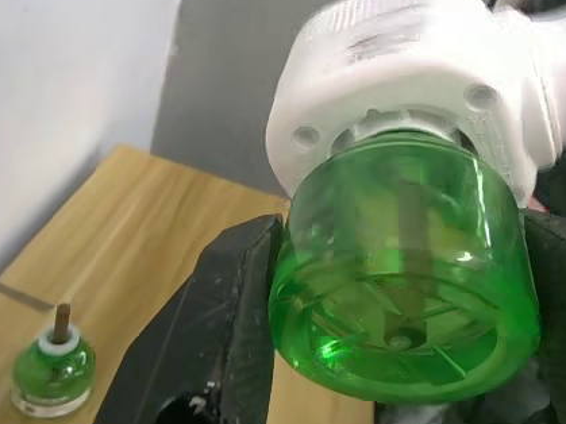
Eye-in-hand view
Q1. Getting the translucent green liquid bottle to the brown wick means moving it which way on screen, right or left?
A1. left

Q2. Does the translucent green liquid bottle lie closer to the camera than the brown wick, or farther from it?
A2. closer

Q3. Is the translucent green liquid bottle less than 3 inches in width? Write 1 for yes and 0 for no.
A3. 1

